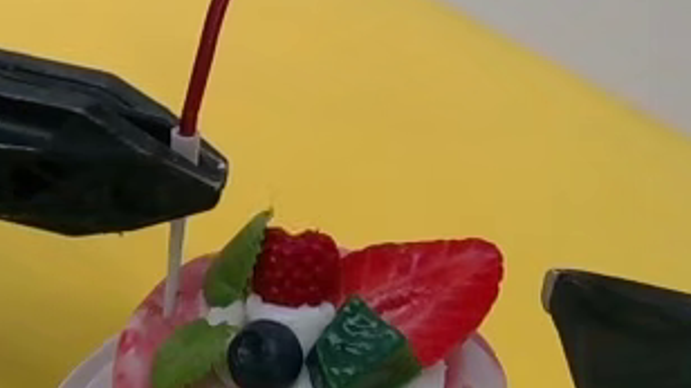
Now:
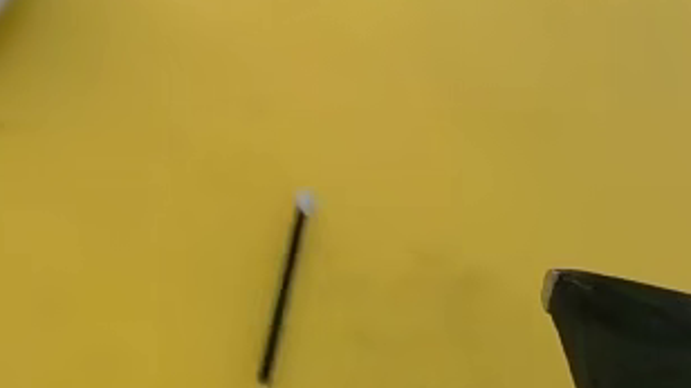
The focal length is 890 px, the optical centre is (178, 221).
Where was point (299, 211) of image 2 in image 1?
out of view
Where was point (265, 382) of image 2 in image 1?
out of view
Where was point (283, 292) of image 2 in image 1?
out of view
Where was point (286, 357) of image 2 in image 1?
out of view
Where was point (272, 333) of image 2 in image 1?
out of view
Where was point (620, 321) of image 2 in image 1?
on the gripper
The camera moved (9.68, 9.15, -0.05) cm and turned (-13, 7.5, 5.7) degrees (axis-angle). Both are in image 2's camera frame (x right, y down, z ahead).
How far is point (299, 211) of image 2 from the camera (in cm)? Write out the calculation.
Match in image 1: out of view, so can't triangulate
Depth ≈ 20.9 cm
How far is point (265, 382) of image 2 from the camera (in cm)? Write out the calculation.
Match in image 1: out of view, so can't triangulate
Depth ≈ 18.4 cm
